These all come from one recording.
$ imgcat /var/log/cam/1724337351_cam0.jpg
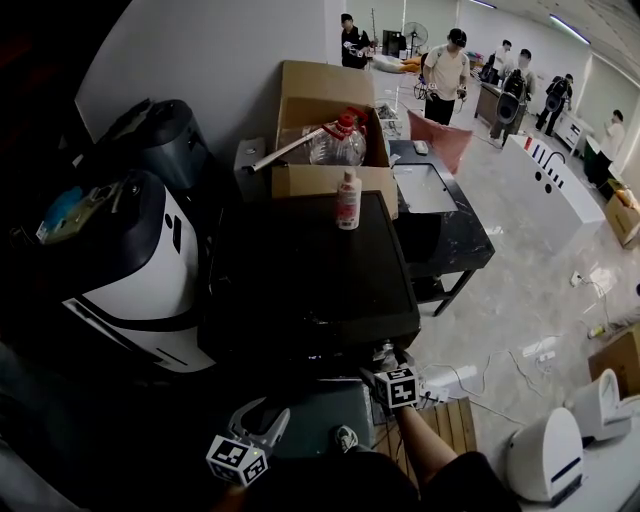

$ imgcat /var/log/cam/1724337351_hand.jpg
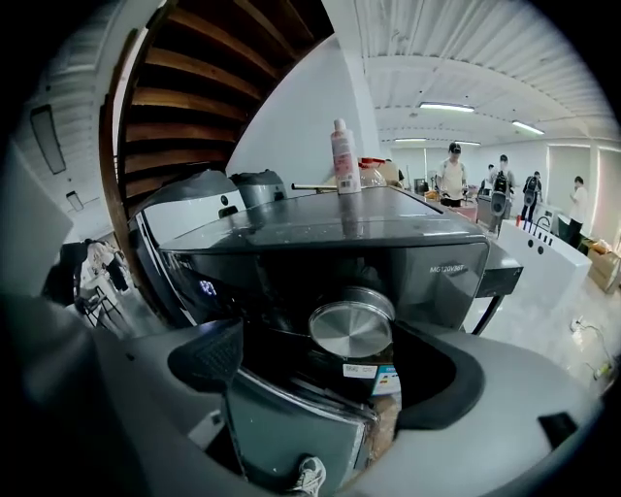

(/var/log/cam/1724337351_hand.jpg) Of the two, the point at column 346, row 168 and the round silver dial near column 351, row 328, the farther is the point at column 346, row 168.
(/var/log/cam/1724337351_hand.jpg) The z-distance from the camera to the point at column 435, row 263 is 8 centimeters.
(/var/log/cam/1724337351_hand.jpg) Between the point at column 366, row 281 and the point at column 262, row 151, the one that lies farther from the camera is the point at column 262, row 151.
